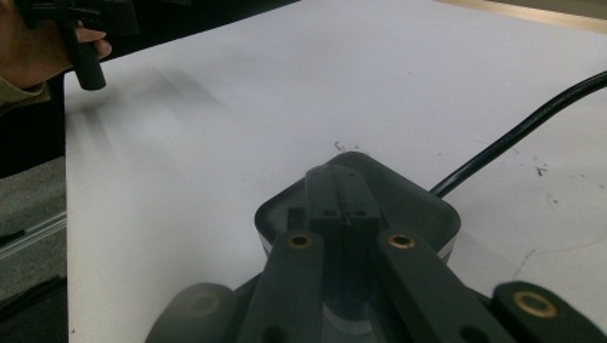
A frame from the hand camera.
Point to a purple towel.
I don't see any purple towel in this image.
How far are the box at <421, 207> and pixel <141, 269> from each other, in inches?
Close to 6.3 inches.
